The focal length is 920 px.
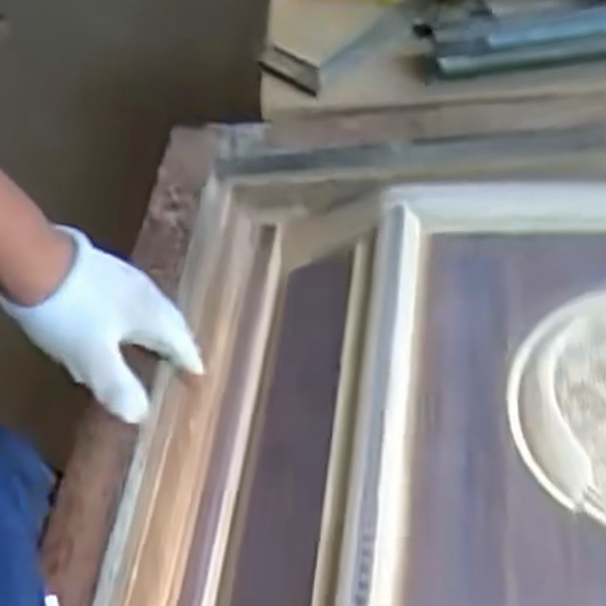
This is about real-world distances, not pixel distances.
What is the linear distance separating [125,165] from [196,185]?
1.123 m

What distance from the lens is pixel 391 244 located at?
755mm

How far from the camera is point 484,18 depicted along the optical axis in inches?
31.30

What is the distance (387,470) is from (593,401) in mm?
156

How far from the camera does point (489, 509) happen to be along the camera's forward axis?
61.0 cm

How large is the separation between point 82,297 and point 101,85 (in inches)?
56.29

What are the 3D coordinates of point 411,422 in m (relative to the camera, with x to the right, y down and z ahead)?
(0.077, 0.084, 0.656)

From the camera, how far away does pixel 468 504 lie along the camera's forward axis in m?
0.615

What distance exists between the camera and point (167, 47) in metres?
1.791

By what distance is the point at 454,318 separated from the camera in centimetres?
69.7

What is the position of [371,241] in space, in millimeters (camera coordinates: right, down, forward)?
(58, -53, 773)

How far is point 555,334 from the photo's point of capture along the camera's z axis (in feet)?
2.219

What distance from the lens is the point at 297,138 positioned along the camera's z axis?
2.660ft

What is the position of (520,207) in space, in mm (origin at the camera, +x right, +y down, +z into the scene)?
(180, -79, 748)

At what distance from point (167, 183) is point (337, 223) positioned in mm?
151

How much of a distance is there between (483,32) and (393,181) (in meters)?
0.151

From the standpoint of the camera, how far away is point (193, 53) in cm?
175.9

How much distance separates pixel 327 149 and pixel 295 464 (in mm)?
264
